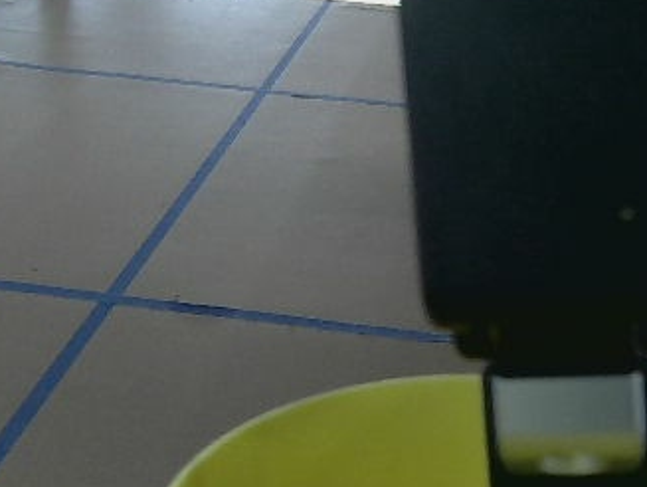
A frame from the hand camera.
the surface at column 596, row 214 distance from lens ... 10.9 centimeters
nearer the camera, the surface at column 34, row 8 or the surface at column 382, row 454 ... the surface at column 382, row 454
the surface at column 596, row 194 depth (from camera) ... 10.9 centimeters
